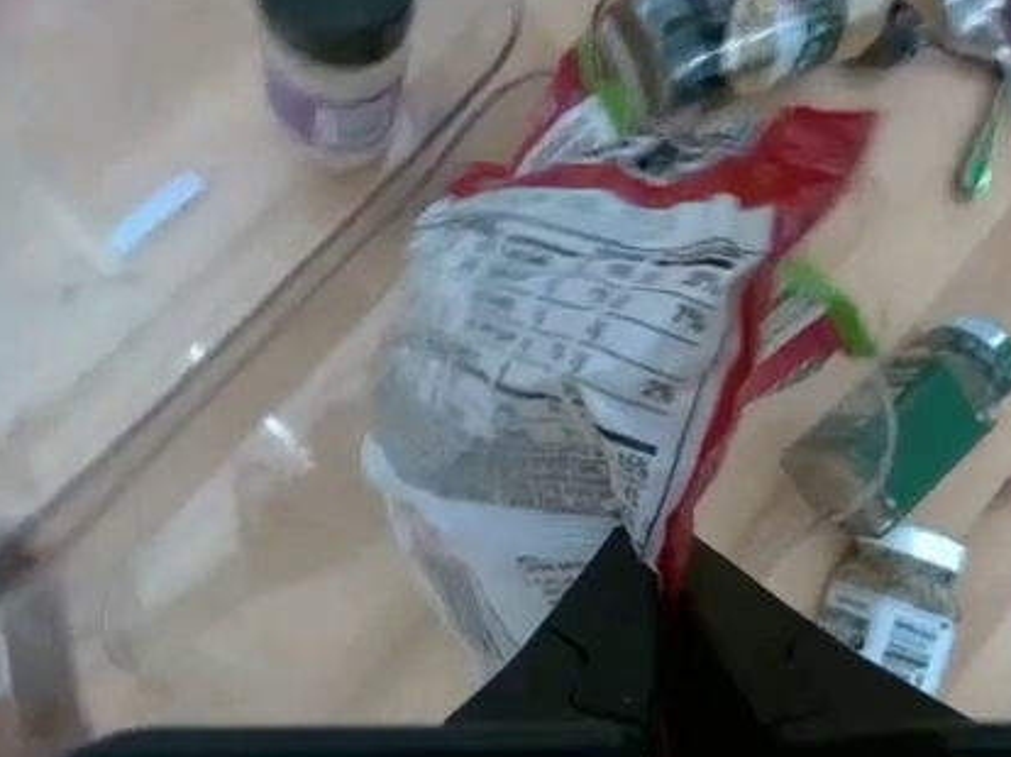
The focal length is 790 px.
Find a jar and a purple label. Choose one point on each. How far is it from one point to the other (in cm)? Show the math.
Jar: pixel (335, 10), depth ~ 19.7 cm
Purple label: pixel (343, 125), depth ~ 25.3 cm
Difference in the image plane ~ 1.6 cm
Depth difference = 25.3 - 19.7 = 5.6 cm
Total distance = sqrt(difference in the image plane**2 + depth difference**2) = sqrt(1.6**2 + 5.6**2) = 5.8 cm
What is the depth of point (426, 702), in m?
0.314
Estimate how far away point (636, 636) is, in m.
0.073
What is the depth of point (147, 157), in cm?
28.8
